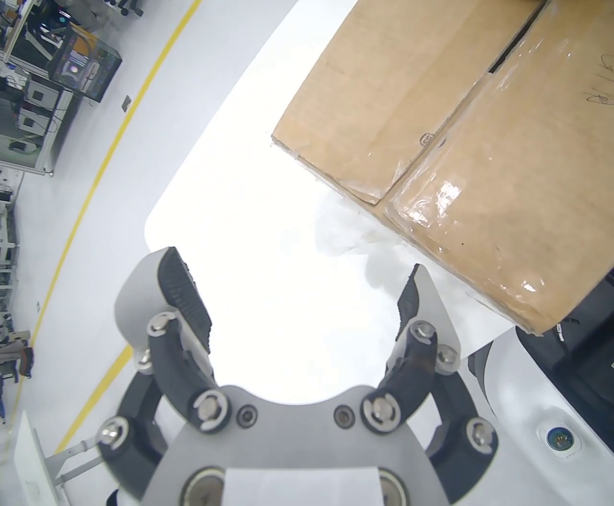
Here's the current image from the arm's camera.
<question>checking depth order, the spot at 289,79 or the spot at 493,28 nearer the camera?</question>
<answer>spot at 493,28</answer>
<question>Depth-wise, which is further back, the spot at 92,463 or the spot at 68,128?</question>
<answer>spot at 68,128</answer>
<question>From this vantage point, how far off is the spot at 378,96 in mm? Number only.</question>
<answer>166</answer>
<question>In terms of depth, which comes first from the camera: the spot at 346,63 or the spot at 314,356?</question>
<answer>spot at 346,63</answer>
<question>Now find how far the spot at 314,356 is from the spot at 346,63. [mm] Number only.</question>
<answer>360</answer>
